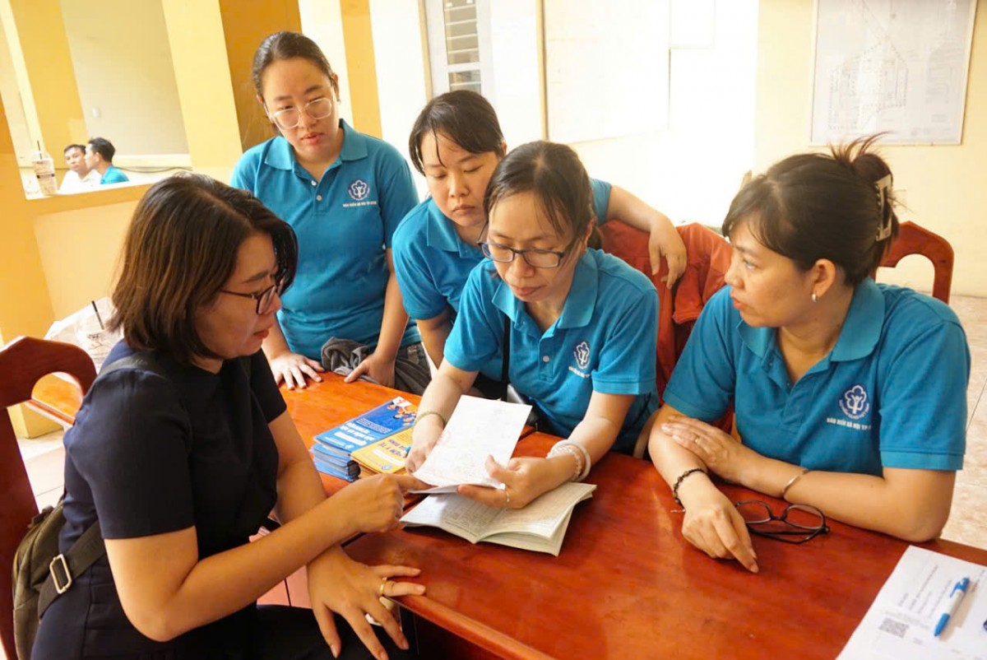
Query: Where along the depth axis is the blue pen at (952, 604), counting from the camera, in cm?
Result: 114 cm
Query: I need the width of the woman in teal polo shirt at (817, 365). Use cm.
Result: 41 cm
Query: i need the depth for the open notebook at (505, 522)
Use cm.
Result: 136 cm
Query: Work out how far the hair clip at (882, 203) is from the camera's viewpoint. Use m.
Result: 1.34 m
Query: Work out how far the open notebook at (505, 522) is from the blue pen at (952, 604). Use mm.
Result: 577 mm
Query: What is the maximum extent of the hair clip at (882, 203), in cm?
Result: 9 cm
